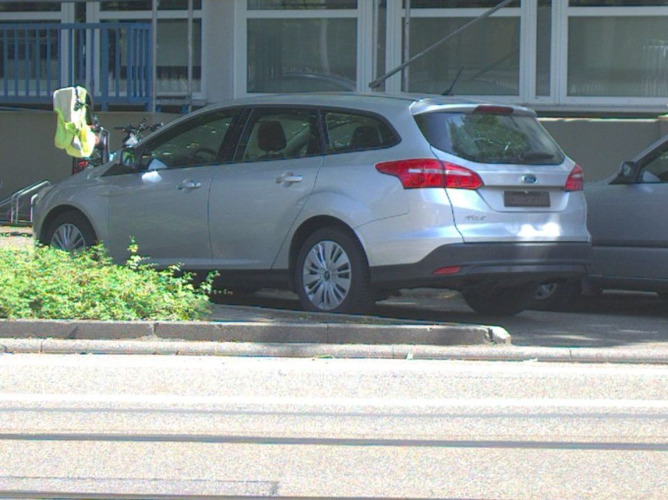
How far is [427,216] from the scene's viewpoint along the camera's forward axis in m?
14.9

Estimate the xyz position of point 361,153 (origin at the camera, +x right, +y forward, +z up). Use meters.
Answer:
(0.18, 15.59, 0.62)

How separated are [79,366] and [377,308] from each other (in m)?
2.32

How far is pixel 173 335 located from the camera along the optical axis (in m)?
14.0

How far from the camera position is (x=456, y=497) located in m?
8.76

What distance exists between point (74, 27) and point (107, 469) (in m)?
18.0

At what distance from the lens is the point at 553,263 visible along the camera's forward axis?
49.7 feet

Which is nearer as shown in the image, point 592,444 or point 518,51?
point 592,444

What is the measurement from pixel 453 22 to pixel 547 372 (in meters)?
11.3

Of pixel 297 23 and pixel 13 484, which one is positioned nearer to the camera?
pixel 13 484

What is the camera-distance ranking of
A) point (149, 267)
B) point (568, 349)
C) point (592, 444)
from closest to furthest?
point (592, 444), point (568, 349), point (149, 267)

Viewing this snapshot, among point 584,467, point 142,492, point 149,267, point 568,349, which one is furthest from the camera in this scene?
point 149,267

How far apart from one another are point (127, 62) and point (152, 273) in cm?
1007

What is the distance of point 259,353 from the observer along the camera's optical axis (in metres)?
13.9

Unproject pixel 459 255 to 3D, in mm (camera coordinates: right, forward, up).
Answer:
(768, 14805, -35)

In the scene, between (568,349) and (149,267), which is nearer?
(568,349)

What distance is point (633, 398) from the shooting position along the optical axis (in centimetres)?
1231

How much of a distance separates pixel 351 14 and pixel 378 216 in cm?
1256

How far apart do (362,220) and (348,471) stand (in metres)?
5.78

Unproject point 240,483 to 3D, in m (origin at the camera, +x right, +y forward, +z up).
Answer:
(-0.35, 9.14, -0.88)

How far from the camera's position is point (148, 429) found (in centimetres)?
1070

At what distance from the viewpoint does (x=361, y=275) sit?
15.2 m

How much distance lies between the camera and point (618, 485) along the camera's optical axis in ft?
30.3
